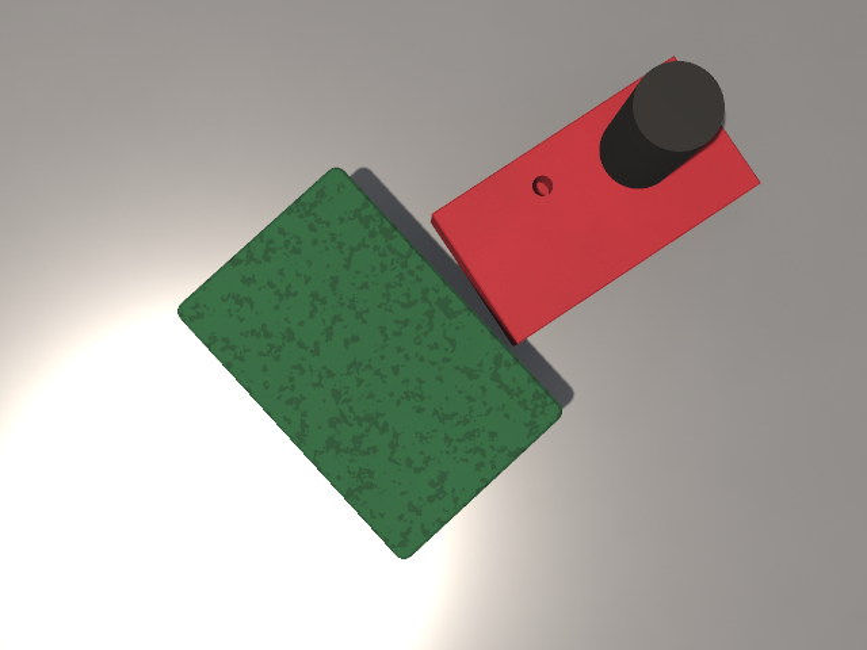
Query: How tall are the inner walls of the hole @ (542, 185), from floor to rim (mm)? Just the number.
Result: 11
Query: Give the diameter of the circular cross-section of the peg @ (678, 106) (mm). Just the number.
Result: 25
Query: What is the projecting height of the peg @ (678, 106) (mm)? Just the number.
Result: 53
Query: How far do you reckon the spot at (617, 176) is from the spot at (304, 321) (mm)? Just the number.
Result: 107
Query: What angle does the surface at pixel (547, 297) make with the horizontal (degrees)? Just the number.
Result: 0
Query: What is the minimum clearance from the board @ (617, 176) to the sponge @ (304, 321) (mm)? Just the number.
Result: 4
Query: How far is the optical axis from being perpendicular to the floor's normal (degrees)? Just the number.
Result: 87
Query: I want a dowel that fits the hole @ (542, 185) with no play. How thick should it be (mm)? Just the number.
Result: 7
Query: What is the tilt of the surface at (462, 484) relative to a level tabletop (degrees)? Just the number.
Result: 0
